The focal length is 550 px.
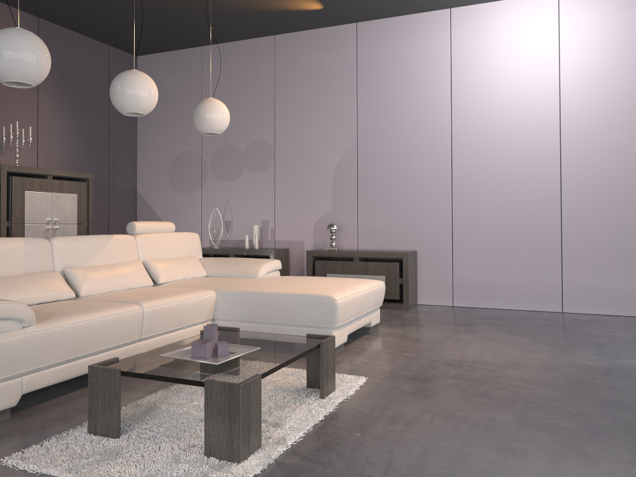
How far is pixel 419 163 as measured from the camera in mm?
5646

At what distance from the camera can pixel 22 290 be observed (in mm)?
2936

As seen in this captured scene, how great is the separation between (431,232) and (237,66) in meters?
3.00

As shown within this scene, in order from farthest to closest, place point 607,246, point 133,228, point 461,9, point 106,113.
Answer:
1. point 106,113
2. point 461,9
3. point 607,246
4. point 133,228

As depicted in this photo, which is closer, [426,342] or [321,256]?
[426,342]

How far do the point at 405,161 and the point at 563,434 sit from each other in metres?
3.79

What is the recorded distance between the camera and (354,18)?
5.83 m

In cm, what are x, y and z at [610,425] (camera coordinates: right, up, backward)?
(121, -89, -228)

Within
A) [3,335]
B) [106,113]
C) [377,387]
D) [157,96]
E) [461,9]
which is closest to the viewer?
[3,335]

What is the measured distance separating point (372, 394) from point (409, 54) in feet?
13.1

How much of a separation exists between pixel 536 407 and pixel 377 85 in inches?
158

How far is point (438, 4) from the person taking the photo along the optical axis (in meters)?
5.44

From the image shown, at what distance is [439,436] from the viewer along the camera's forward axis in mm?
2173

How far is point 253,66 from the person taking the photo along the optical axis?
643cm

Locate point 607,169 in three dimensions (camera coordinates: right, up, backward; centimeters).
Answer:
(261, 37, -498)

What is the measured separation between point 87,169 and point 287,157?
2.32m

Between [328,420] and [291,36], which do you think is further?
[291,36]

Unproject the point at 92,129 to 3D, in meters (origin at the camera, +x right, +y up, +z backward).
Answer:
(-2.63, 0.96, -6.43)

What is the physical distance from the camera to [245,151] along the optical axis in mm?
6458

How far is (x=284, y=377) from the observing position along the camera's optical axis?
2951mm

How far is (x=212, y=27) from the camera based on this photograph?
6.06 m

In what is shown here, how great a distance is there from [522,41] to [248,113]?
3058 mm

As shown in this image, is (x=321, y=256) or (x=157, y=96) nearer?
(x=157, y=96)
